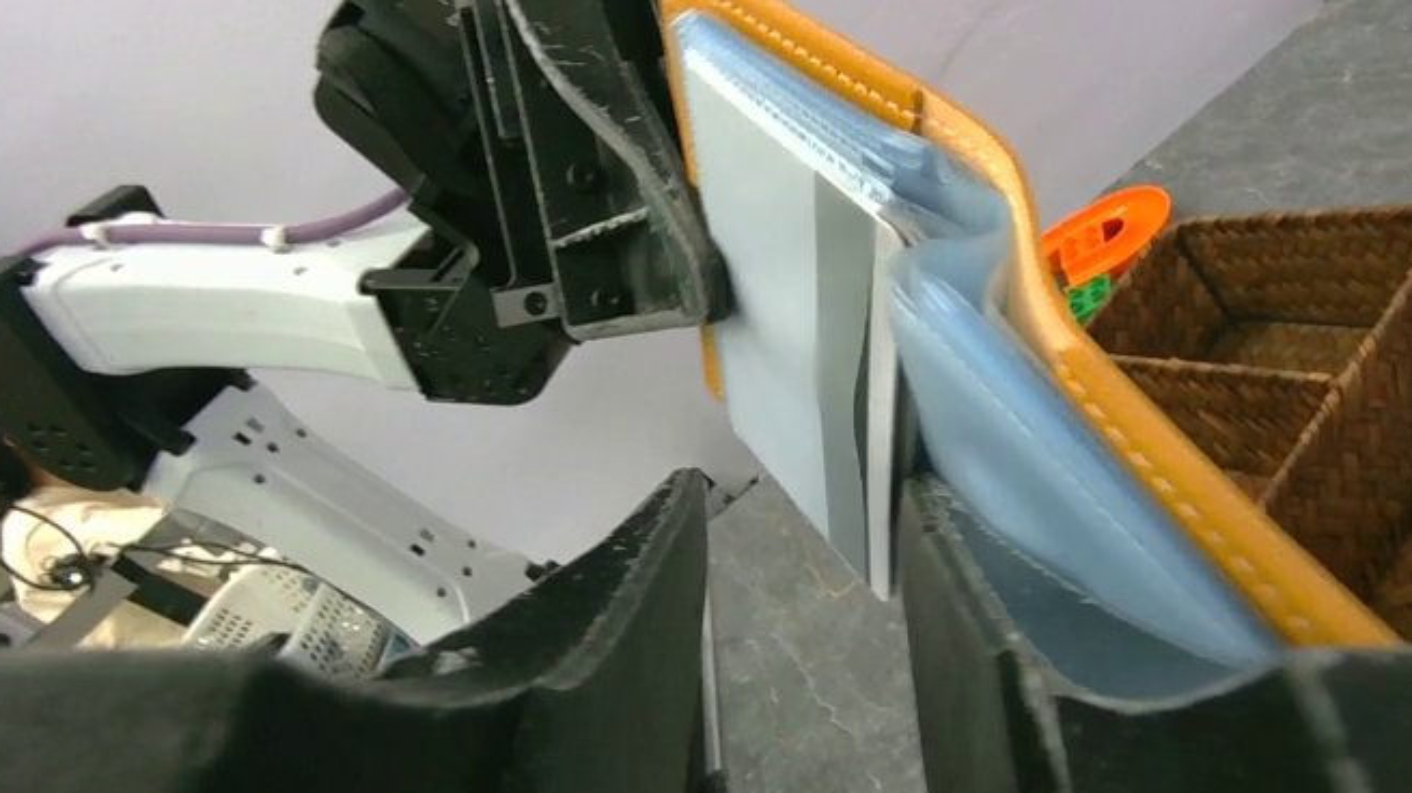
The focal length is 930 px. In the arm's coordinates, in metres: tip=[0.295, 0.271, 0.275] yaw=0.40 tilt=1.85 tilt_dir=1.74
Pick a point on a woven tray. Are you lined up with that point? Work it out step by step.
Woven tray: at (1333, 339)
Spot straight below the gripper: (804, 486)
Gap right in the image ≈ 0.127 m
Gap up in the image ≈ 0.289 m
Image right, in the arm's axes = (cos(yaw), sin(yaw)) = (cos(0.40), sin(0.40)) = (0.921, 0.389)
Image up, in the arm's axes = (-sin(yaw), cos(yaw)) = (-0.389, 0.921)
Move = gap right × image right + gap up × image up = 0.127 × (0.921, 0.389) + 0.289 × (-0.389, 0.921) = (0.005, 0.316) m
Goal = tip + move = (0.295, 0.271) + (0.005, 0.316) = (0.300, 0.587) m
Distance to move = √(0.005² + 0.316²) = 0.316 m
Lined up (within 0.02 m)? 0.316 ≥ 0.02, so no
